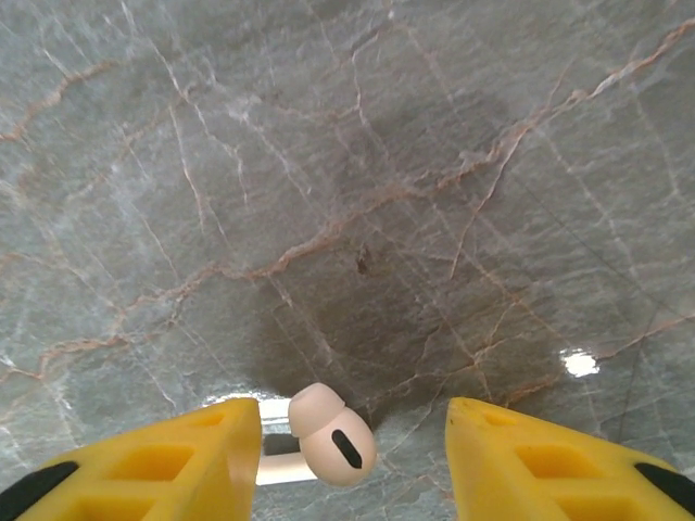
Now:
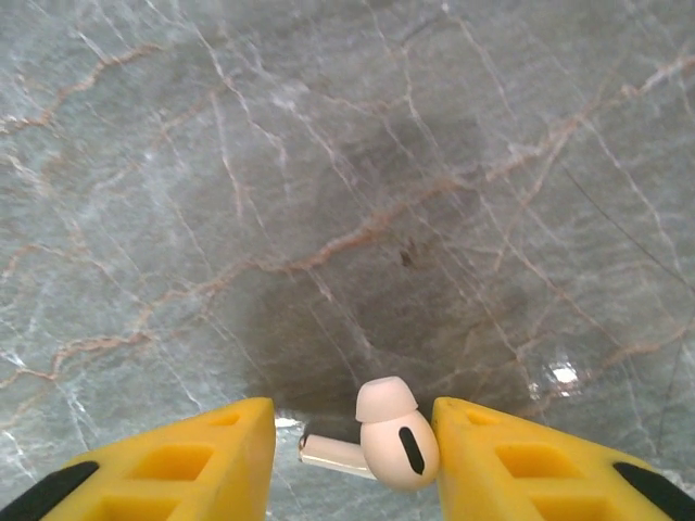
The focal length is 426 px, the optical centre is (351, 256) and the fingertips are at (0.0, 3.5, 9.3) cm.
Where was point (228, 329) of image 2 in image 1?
[197, 333]
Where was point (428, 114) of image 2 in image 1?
[378, 123]
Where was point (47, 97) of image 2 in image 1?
[18, 113]
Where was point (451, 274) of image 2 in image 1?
[406, 280]
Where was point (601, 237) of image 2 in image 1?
[555, 244]
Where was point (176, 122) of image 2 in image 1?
[138, 135]
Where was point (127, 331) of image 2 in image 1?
[105, 334]
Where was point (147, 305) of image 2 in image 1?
[121, 310]
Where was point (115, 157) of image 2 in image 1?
[84, 170]
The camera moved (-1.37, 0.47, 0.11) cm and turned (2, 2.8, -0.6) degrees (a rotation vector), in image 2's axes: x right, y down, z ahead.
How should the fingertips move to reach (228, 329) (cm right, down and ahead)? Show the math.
In image 1: (197, 333)
Lens distortion: small
Without the rotation = (197, 333) rotated by (-2, -2.8, 0.6) degrees = (171, 348)
Disparity in x = 171 − 228 = -57 px
Pixels from centre = 171 − 351 = -180 px
Depth = (focal length × move right − pixels from centre × move ahead) / disparity = (426 × (-1.37) − (-180) × 0.11) / (-57) = (-583.62 − (-19.8)) / (-57) = -563.82 / (-57) = 9.9 cm
Right of the camera = (x − centre x) × depth / focal length = (228 − 351) × 9.9 / 426 = -2.9 cm
Down from the camera = (y − centre y) × depth / focal length = (329 − 256) × 9.9 / 426 = 1.7 cm
Offset = (right, down, depth) − fingertips = (-2.9, 1.7, 9.9) − (0.0, 3.5, 9.3) = (-2.9, -1.8, 0.6) cm
If I closed now, would that point be between the fingertips? maybe
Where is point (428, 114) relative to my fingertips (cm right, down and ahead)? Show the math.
In image 1: (378, 123)
Lens distortion: small
Without the rotation = (378, 123) rotated by (-2, -2.8, 0.6) degrees = (358, 140)
Disparity in x = 358 − 428 = -70 px
Pixels from centre = 358 − 351 = 7 px
Depth = (focal length × move right − pixels from centre × move ahead) / disparity = (426 × (-1.37) − 7 × 0.11) / (-70) = (-583.62 − 0.77) / (-70) = -584.39 / (-70) = 8.3 cm
Right of the camera = (x − centre x) × depth / focal length = (428 − 351) × 8.3 / 426 = 1.5 cm
Down from the camera = (y − centre y) × depth / focal length = (114 − 256) × 8.3 / 426 = -2.8 cm
Offset = (right, down, depth) − fingertips = (1.5, -2.8, 8.3) − (0.0, 3.5, 9.3) = (1.5, -6.3, -1.0) cm
If I closed now, would that point be between the fingertips? no
